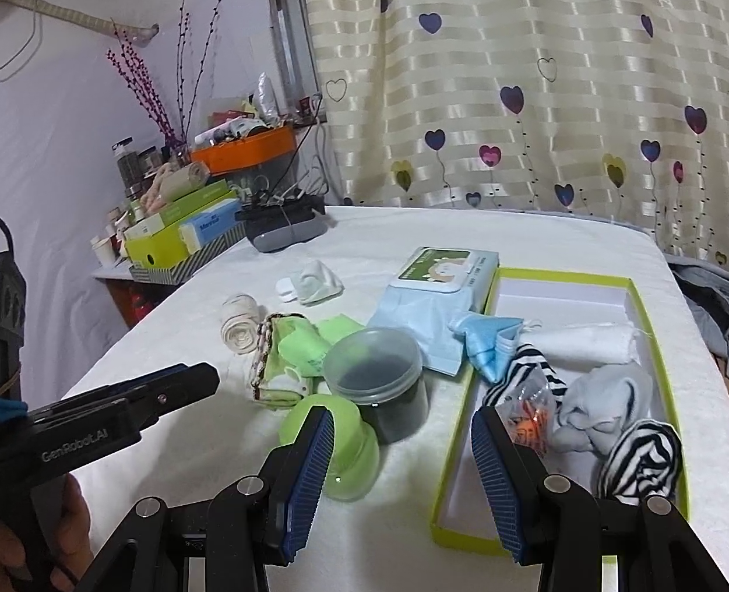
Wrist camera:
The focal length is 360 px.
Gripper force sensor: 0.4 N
How long would a straight line from the white cloth @ (x=588, y=343) to the green-rimmed box @ (x=564, y=302) be in centimetres? Round it. Format: JSON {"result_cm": 13}
Which has the larger distance to the camera, the green-rimmed box @ (x=564, y=302) or the grey sock @ (x=606, y=401)? Format: JSON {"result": "green-rimmed box"}
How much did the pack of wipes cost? Can't tell from the photo
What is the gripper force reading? 0.4 N
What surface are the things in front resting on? They are resting on a broad surface covered with white cloth.
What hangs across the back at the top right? A curtain with heart patterns
How far away from the viewer does the striped sock @ (x=644, y=460) sit in centimetres? Round it. Format: JSON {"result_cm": 14}
